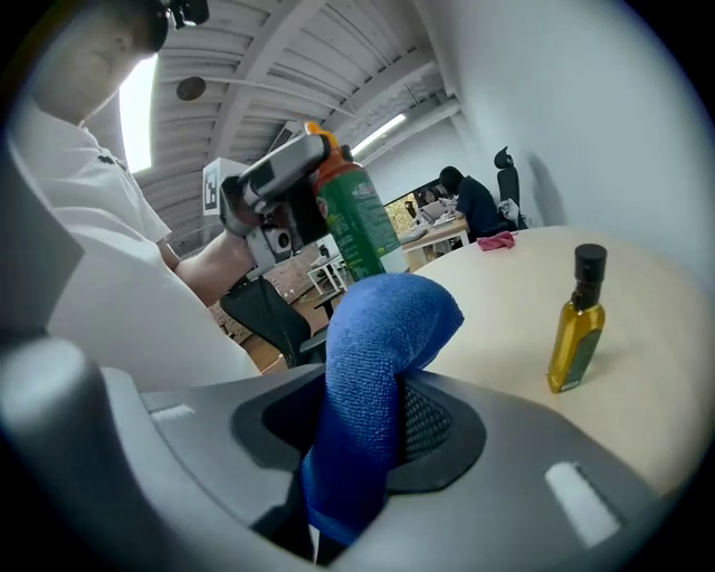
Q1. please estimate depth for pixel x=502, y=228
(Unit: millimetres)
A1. about 1055 millimetres

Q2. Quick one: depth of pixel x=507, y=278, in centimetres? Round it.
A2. about 40 centimetres

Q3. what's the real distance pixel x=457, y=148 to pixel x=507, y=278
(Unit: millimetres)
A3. about 3760 millimetres

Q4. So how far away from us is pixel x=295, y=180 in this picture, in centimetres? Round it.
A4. about 13 centimetres

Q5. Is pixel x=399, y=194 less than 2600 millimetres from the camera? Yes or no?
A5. no

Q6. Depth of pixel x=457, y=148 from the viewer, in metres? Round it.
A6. about 2.56 metres

